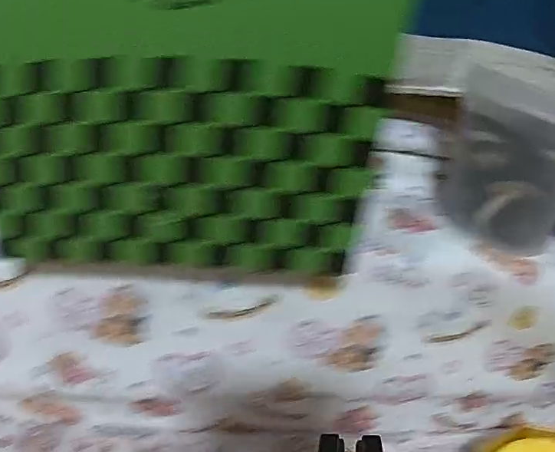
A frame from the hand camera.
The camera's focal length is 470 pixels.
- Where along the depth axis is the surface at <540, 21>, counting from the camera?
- 273 mm
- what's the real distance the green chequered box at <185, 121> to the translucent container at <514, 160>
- 181 mm
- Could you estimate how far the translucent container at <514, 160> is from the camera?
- 244 mm
